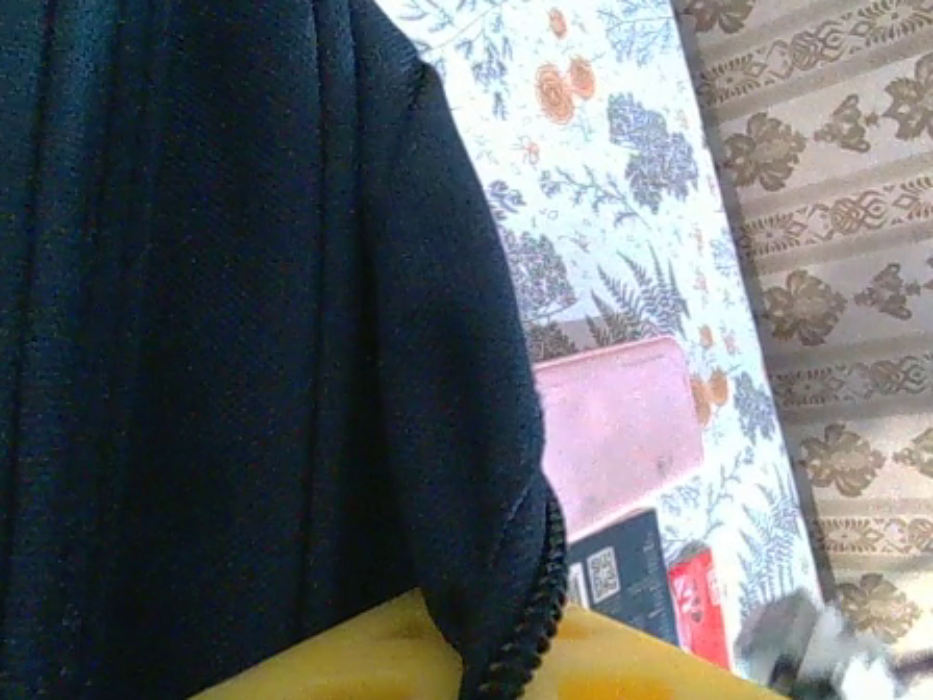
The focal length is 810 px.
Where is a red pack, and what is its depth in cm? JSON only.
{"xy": [700, 626], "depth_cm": 52.3}
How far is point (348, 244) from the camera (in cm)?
9.4
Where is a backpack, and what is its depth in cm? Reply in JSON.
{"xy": [163, 376], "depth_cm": 9.0}
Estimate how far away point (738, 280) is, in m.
0.670
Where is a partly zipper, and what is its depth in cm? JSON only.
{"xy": [515, 661], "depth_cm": 7.1}
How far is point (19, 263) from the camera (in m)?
0.082
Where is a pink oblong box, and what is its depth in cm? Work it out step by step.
Position in the image: (617, 403)
Edge pixels: (600, 351), (635, 508)
Apparent size = √((635 − 600)² + (508 − 351)²) = 161 px
Actual size ≈ 8.8 cm
Distance from the camera = focal length × actual size ÷ apparent size = 810 × 8.8 ÷ 161 = 44.3 cm
